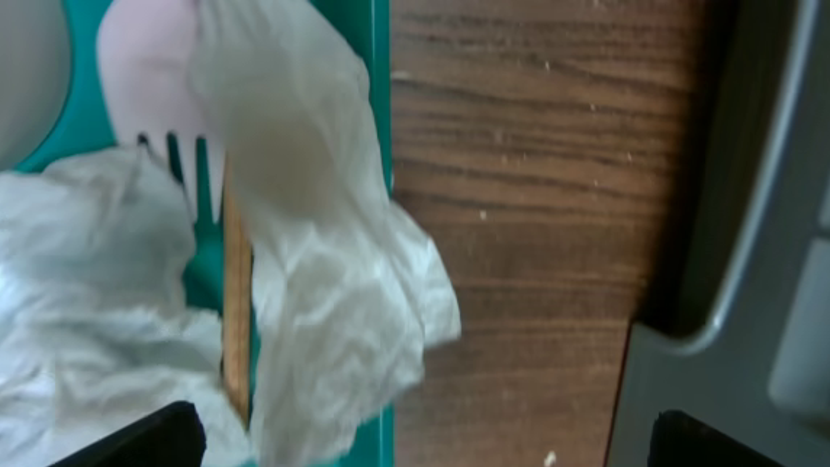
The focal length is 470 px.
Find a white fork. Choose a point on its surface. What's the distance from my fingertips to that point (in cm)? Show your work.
Where the fingertips would meet: at (424, 429), depth: about 9.5 cm
White fork: at (148, 73), depth: about 10.4 cm
Ahead = object depth - fingertip depth = 10.4 - 9.5 = 0.9 cm
Right of the fingertips: about -6.1 cm
Down from the fingertips: about -7.6 cm
Total distance = sqrt(ahead^2 + right^2 + down^2) = sqrt(0.9^2 + (-6.1)^2 + (-7.6)^2) = 9.8 cm
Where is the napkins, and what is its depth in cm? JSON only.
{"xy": [327, 247], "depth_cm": 10.8}
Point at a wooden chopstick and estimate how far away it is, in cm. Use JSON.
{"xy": [234, 306], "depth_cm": 13.1}
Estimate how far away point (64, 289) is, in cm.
10.9
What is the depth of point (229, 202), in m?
0.122
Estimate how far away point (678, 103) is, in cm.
15.7
